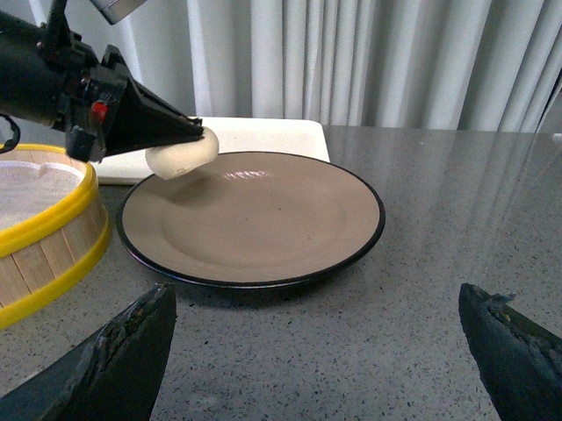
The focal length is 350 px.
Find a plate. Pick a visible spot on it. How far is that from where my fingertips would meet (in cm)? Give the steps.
Where the fingertips would meet: at (308, 293), depth: about 10.0 cm
Plate: at (256, 219), depth: about 33.2 cm
Forward = object depth - fingertip depth = 33.2 - 10.0 = 23.2 cm
Right of the fingertips: about -3.1 cm
Down from the fingertips: about -1.8 cm
Straight-line distance = sqrt(forward^2 + right^2 + down^2) = sqrt(23.2^2 + (-3.1)^2 + (-1.8)^2) = 23.5 cm
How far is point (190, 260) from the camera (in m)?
0.251
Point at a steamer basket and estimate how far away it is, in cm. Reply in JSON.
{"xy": [49, 250], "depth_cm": 25.0}
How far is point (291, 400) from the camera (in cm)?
19.9
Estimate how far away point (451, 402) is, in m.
0.199
